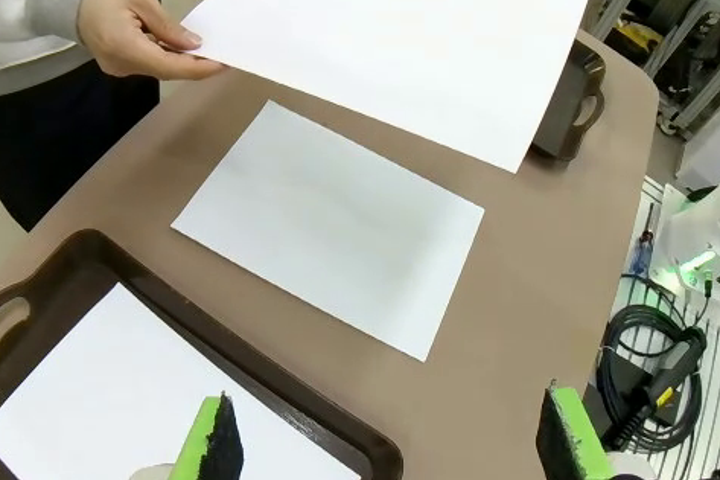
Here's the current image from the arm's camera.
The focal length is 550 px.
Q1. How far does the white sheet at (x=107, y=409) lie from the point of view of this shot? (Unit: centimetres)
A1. Maybe 44.4 cm.

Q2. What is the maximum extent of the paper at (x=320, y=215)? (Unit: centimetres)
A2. Approximately 29.8 cm.

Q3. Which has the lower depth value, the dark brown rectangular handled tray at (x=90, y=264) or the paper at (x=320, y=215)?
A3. The dark brown rectangular handled tray is in front.

